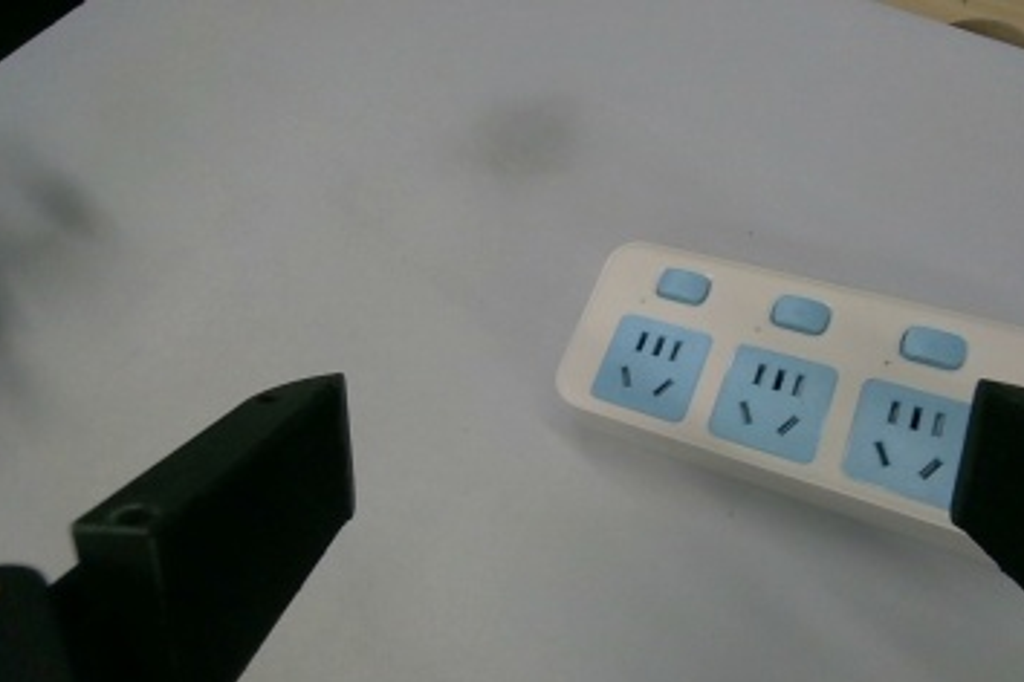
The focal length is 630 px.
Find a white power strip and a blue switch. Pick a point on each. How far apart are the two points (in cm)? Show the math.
White power strip: pixel (802, 380), depth ≈ 20.3 cm
Blue switch: pixel (684, 287), depth ≈ 22.4 cm
Offset across the image ≈ 4.8 cm
Depth offset = 22.4 - 20.3 = 2.1 cm
Total distance = √(offset across the image² + depth offset²) = √(4.8² + 2.1²) = 5.2 cm
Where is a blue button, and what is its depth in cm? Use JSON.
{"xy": [932, 348], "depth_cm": 19.7}
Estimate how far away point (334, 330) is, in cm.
28.9
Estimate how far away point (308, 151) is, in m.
0.35
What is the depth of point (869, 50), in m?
0.29
